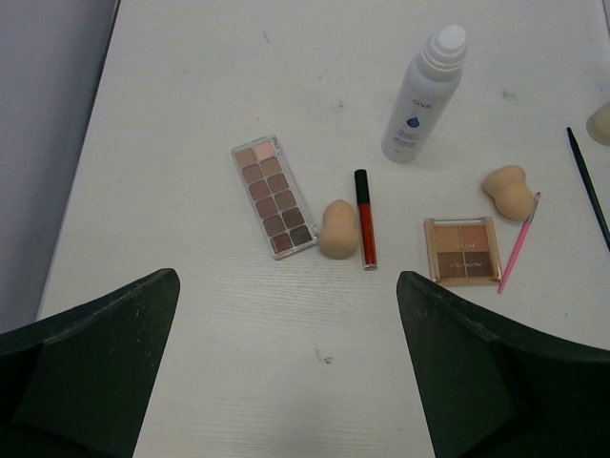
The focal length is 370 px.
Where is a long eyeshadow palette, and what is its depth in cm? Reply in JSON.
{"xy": [276, 197], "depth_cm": 38.6}
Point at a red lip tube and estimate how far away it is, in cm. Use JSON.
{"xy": [363, 197], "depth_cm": 37.7}
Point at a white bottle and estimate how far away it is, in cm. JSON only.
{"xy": [433, 76], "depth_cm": 27.4}
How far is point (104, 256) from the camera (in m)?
0.379
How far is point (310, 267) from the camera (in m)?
0.369
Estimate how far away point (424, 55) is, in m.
0.270
